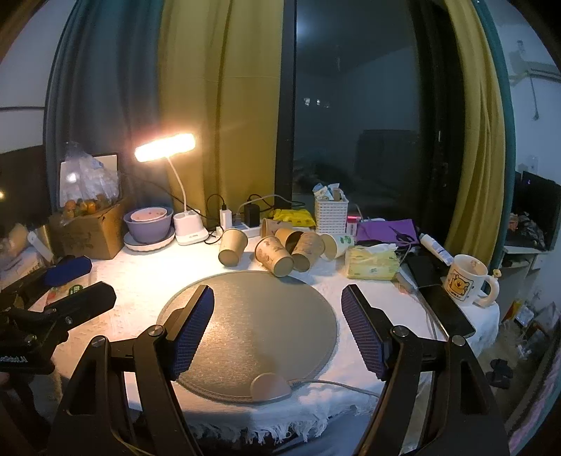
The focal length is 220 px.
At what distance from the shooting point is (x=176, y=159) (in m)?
0.570

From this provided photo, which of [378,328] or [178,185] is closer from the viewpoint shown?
[378,328]

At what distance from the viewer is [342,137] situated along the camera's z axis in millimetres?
793

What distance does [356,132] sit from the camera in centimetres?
80.7

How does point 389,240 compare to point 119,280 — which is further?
point 389,240

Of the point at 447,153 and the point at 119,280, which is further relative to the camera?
the point at 447,153

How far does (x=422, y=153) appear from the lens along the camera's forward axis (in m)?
0.934

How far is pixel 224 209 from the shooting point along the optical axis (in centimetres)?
66.3

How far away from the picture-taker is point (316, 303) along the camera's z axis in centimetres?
39.2

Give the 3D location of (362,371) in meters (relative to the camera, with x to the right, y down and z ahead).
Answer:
(0.123, 0.205, 0.247)

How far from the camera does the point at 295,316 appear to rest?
0.361 meters

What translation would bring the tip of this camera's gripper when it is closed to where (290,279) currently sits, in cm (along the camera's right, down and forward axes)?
(2.6, 7.3, 34.0)

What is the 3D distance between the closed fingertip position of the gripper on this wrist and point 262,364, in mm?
207

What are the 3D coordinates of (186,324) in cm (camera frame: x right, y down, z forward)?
(-3.8, 4.0, 7.8)

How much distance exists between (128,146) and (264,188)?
0.506 meters

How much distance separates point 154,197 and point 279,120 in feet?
1.634

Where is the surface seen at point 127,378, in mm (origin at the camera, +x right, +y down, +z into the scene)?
(-218, 215, 199)

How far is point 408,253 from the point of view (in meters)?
0.502

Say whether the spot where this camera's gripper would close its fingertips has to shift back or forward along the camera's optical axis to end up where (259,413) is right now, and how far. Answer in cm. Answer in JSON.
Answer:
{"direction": "forward", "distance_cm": 6.6}

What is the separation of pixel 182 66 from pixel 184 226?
19.50 inches

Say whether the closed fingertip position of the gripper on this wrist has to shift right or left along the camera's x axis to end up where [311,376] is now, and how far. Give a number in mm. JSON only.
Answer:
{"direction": "right", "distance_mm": 46}

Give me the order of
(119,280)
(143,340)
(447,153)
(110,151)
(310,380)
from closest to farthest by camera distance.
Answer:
(143,340), (310,380), (119,280), (110,151), (447,153)

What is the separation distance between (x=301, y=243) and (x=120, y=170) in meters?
0.650

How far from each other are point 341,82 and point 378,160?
0.397 meters

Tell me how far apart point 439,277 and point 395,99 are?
0.883 m

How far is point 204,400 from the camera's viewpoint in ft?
0.662

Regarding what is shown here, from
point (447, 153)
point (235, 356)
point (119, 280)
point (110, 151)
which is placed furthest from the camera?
point (447, 153)
